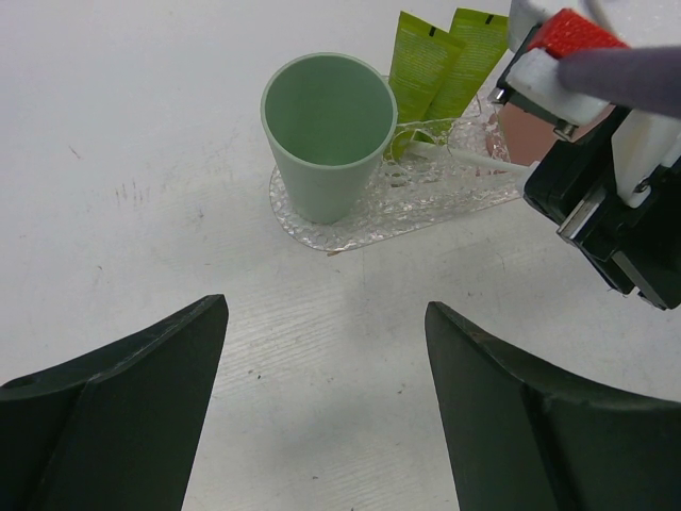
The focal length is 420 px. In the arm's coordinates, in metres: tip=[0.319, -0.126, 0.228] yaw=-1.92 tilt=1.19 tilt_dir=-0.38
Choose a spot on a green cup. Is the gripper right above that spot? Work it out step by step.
Green cup: pixel (330, 138)
Going straight down, the gripper lands at: (312, 356)
Offset right in the image ≈ 0.009 m
Offset up in the image ≈ 0.177 m
Image right, in the arm's axes = (cos(yaw), sin(yaw)) = (cos(-1.92), sin(-1.92)) = (-0.342, -0.940)
Image up, in the arm's axes = (-sin(yaw), cos(yaw)) = (0.940, -0.342)
Move = offset right * image right + offset up * image up = 0.009 * (-0.342, -0.940) + 0.177 * (0.940, -0.342) = (0.163, -0.069) m
Goal = tip + move = (0.319, -0.126) + (0.163, -0.069) = (0.482, -0.195) m
Distance to move = sqrt(0.163^2 + (-0.069)^2) = 0.177 m
Lined up (within 0.02 m)? 0.177 >= 0.02, so no
